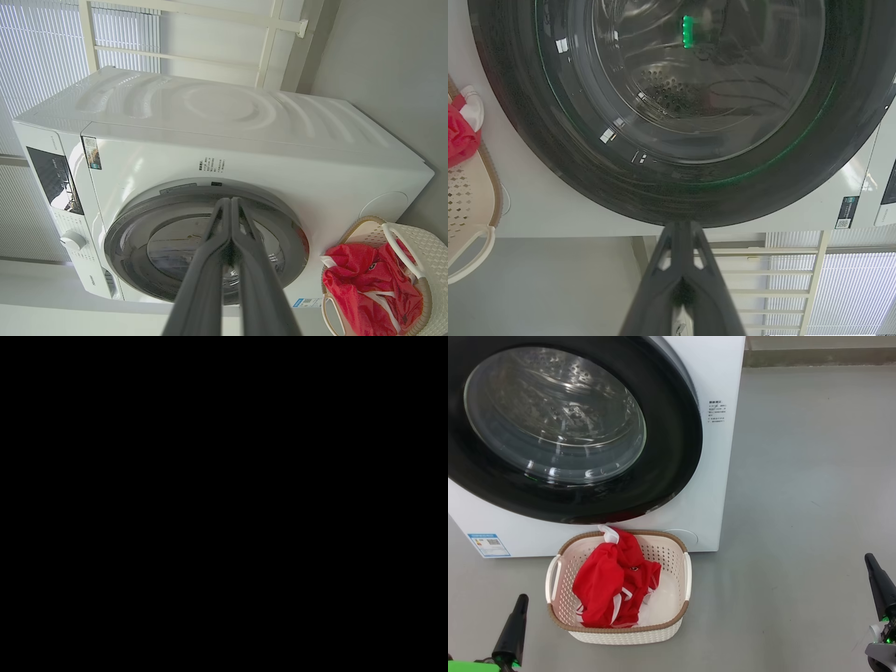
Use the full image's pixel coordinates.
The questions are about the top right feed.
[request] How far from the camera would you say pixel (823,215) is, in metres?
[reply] I'd say 0.469 m.
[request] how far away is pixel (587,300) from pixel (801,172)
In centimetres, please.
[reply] Around 95.7 cm.
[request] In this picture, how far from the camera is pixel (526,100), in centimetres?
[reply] Depth: 37.2 cm.
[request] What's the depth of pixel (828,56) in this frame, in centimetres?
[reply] It's 34.1 cm away.
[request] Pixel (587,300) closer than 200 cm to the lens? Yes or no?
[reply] yes
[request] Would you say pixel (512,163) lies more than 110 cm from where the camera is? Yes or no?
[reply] no
